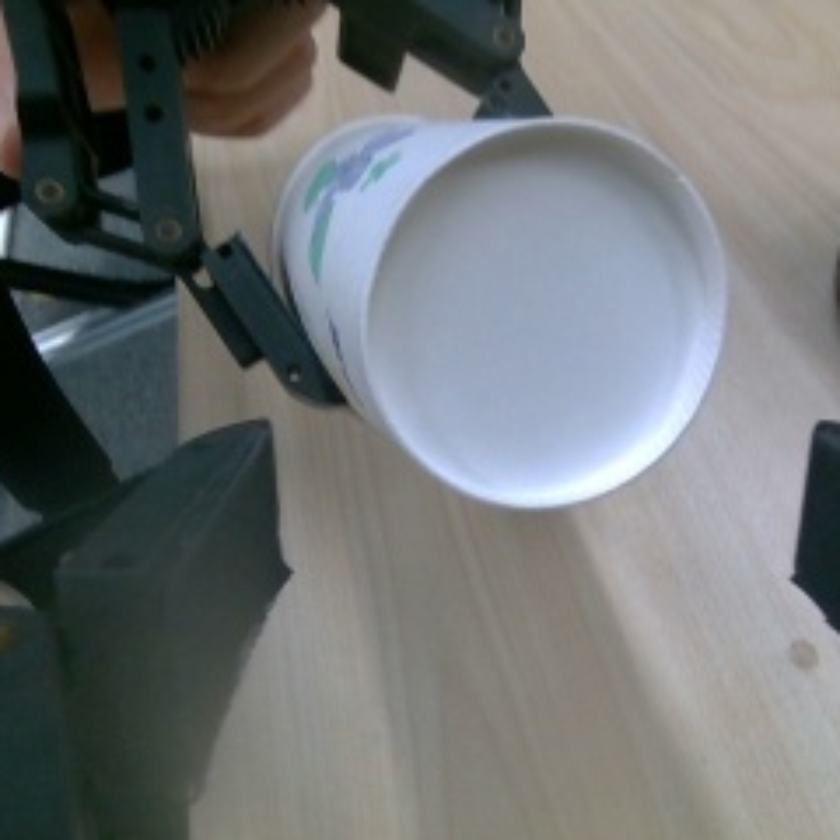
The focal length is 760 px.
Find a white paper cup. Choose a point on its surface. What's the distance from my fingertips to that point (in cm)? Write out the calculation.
Where the fingertips would meet: at (531, 477), depth ≈ 11.2 cm
White paper cup: at (495, 246), depth ≈ 10.1 cm
Ahead = object depth − fingertip depth = 10.1 − 11.2 = -1.1 cm
Right of the fingertips ≈ -0.6 cm
Down from the fingertips ≈ -3.1 cm
Total distance = √(ahead² + right² + down²) = √((-1.1)² + (-0.6)² + (-3.1)²) = 3.3 cm
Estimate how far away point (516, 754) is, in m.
0.173
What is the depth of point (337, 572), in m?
0.212
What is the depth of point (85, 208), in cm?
14.4
